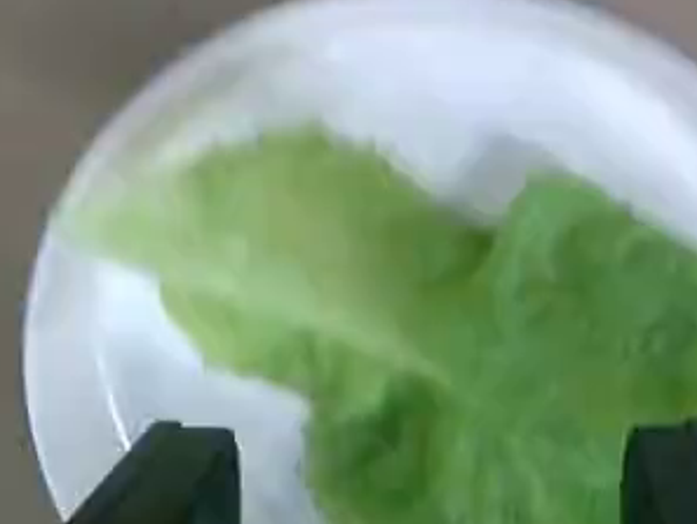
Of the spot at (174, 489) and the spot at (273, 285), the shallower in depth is the spot at (174, 489).
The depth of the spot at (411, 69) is 198 millimeters.
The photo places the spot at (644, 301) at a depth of 210 millimeters.
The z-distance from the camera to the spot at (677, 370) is 215 millimeters.
